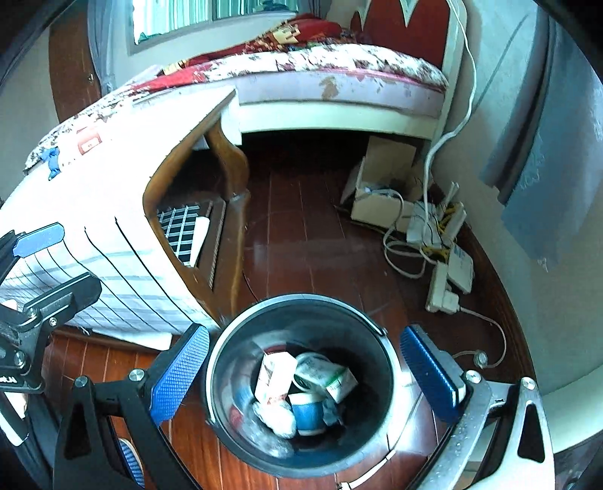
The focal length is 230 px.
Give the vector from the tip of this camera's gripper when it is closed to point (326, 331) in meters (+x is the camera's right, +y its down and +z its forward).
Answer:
(0.038, 0.080, 0.236)

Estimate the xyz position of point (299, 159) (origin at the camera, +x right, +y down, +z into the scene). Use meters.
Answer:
(-0.016, -0.474, 1.025)

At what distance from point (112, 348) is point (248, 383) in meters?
0.429

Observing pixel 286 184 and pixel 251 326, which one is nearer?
pixel 251 326

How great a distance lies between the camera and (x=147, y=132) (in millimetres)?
247

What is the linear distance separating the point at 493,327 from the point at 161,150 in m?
0.819

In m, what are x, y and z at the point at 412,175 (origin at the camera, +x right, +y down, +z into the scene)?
(0.416, -0.320, 0.767)

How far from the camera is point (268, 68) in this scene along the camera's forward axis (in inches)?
18.69

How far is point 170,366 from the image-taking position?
0.233ft

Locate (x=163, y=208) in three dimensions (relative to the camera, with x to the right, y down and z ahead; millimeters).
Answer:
(-469, -175, 667)

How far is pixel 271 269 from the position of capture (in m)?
0.631

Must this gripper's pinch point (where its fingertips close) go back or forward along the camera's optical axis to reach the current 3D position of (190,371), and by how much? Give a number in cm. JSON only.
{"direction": "back", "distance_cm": 4.3}

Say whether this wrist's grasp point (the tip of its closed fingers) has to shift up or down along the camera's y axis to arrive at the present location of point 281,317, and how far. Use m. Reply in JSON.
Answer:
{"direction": "down", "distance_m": 0.046}

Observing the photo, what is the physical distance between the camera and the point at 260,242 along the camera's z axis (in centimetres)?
69.2

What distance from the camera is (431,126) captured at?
65.0cm

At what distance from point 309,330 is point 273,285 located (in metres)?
0.244

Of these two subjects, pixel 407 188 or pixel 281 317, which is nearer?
pixel 281 317

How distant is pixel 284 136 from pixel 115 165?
994 millimetres

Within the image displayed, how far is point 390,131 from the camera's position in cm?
68.0

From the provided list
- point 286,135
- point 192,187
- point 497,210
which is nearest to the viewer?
point 497,210

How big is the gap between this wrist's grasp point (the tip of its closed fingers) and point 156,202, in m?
0.149

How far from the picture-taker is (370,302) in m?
0.568

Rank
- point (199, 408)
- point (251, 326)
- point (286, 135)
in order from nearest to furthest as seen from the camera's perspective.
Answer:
point (251, 326)
point (199, 408)
point (286, 135)

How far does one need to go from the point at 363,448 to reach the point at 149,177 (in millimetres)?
329

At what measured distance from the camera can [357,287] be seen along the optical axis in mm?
596

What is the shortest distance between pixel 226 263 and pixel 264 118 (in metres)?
0.454
